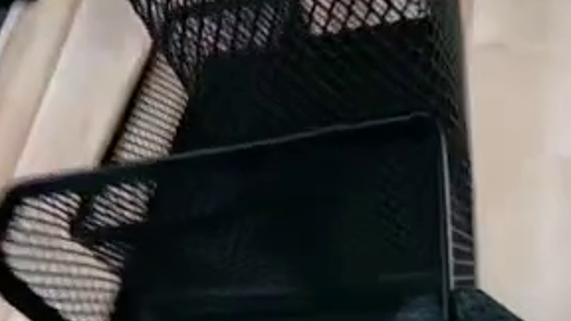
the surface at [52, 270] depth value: 17.5 cm
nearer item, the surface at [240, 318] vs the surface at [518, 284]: the surface at [240, 318]
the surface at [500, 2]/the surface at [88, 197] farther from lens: the surface at [500, 2]
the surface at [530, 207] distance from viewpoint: 31.4 cm
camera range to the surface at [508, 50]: 36.5 cm
